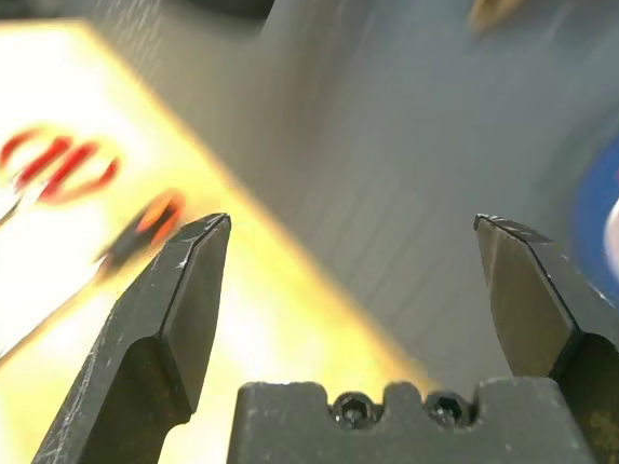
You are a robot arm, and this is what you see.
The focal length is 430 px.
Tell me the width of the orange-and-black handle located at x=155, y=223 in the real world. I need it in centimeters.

I'd say 2.8 cm.

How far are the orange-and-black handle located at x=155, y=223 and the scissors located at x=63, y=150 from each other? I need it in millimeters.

They're about 129 mm apart.

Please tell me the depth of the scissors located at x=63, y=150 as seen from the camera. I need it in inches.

Its depth is about 15.5 in.

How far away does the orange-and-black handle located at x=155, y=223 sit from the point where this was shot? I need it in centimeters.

The orange-and-black handle located at x=155, y=223 sits about 35.2 cm away.

